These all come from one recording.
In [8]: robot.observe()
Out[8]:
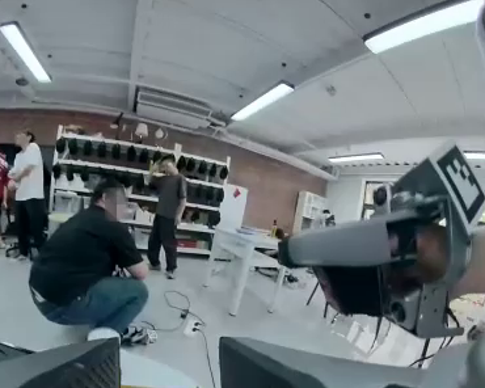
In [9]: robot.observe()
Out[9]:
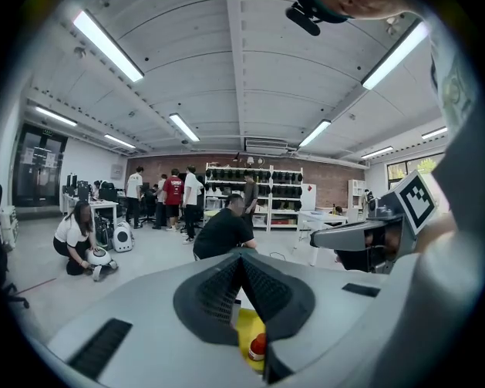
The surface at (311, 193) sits 11 ft from the camera.
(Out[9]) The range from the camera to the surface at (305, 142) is 9 ft.
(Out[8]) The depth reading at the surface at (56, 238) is 2 ft.
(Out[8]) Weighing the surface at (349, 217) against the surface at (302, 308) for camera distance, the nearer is the surface at (302, 308).
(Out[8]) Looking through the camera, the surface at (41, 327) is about 2 ft away.
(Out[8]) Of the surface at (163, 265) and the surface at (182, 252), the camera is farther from the surface at (182, 252).
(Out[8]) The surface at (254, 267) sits 12 ft from the camera.
